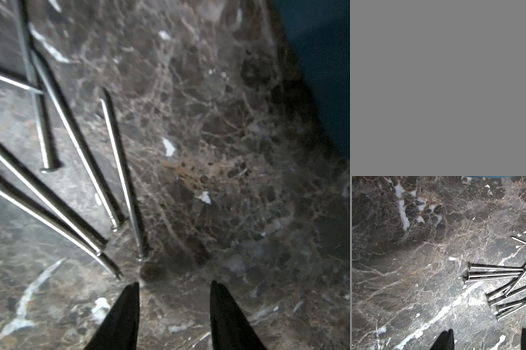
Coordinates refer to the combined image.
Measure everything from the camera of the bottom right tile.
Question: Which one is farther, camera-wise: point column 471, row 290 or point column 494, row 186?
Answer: Point column 471, row 290.

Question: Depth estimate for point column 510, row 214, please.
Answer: 17 centimetres.

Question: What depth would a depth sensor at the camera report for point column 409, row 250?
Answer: 17 centimetres.

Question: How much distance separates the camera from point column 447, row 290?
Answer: 18 centimetres.

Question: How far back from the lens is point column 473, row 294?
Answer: 19 centimetres.

